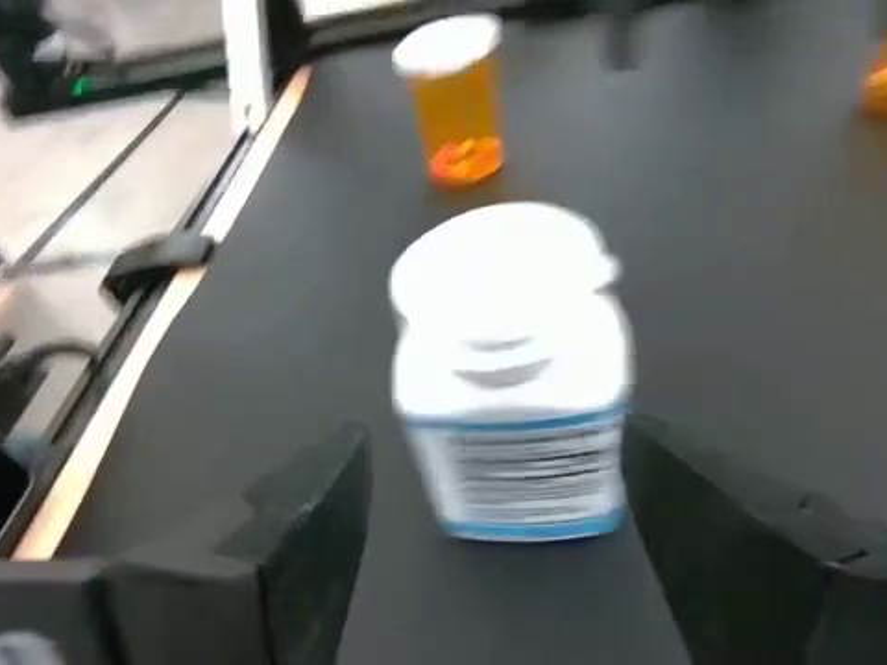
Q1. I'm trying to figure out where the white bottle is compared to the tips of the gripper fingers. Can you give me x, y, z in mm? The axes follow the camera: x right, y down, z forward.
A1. 4, -12, 12

